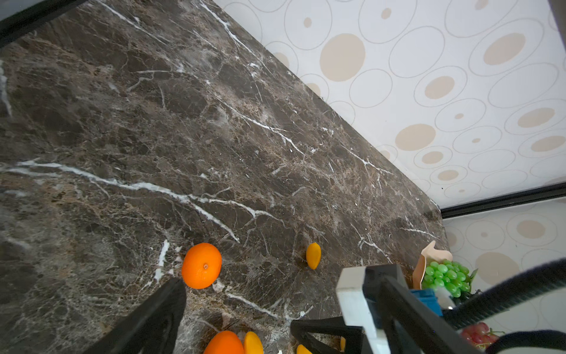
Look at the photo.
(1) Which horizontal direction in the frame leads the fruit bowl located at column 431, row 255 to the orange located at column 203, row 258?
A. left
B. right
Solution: A
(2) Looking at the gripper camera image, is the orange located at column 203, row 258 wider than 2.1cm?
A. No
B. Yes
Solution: B
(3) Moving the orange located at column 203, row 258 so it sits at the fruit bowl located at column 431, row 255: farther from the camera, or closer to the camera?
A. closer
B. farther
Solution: B
